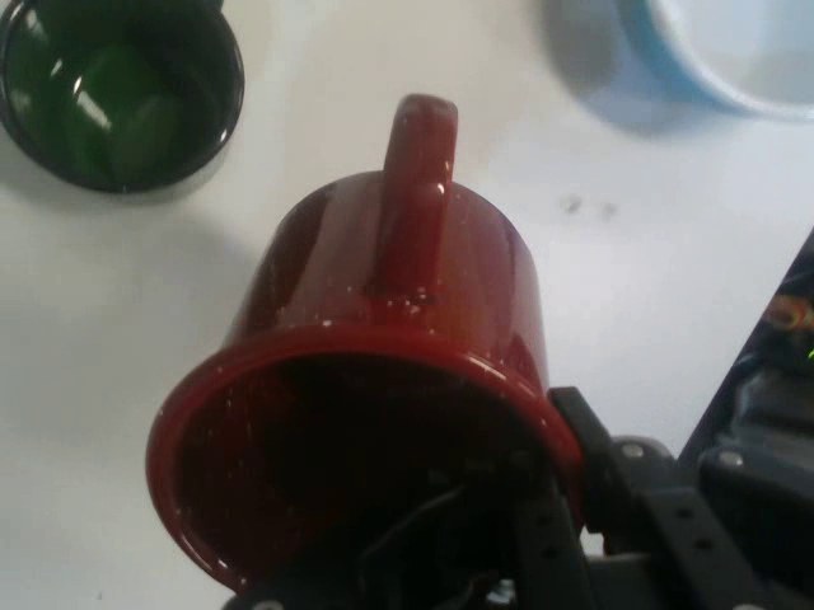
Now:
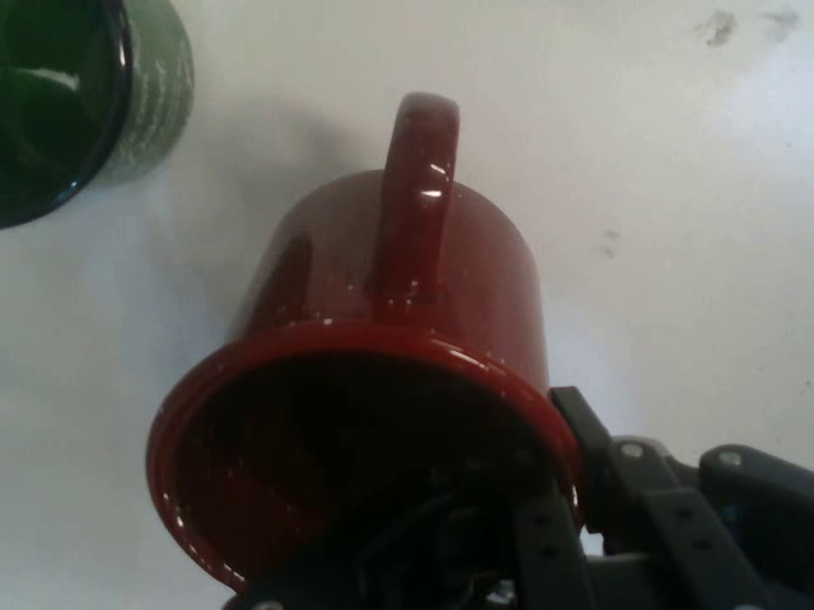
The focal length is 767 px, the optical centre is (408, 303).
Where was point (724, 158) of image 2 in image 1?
[568, 282]
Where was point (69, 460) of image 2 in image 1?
[25, 414]
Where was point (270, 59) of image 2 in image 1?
[286, 142]
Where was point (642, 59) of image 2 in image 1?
[527, 207]
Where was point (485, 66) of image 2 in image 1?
hidden
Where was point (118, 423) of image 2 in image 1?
[82, 389]
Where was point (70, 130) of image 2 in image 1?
[122, 152]
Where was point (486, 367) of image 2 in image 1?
moved
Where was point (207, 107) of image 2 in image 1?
[232, 163]
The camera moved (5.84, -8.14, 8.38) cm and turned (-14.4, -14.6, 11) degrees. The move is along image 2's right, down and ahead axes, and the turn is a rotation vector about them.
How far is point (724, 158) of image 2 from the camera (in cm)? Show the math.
Same point in image 1: (568, 282)
Lens distortion: small
Without the rotation = (568, 282) rotated by (14.4, 14.6, -11) degrees = (773, 16)
Parallax in y = 16 - 158 = -142 px
Pixels from centre = 16 - 303 = -287 px
Depth = (focal length · move down - pixels from centre · move ahead) / parallax = (767 · (-8.14) - (-287) · 8.38) / (-142) = (-6243.38 - (-2405.06)) / (-142) = -3838.32 / (-142) = 27.0 cm
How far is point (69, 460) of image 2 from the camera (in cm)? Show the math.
Same point in image 1: (25, 414)
Lens distortion: small
Without the rotation = (25, 414) rotated by (14.4, 14.6, -11) degrees = (256, 266)
Parallax in y = 266 - 460 = -194 px
Pixels from centre = 266 - 303 = -37 px
Depth = (focal length · move down - pixels from centre · move ahead) / parallax = (767 · (-8.14) - (-37) · 8.38) / (-194) = (-6243.38 - (-310.06)) / (-194) = -5933.32 / (-194) = 30.6 cm
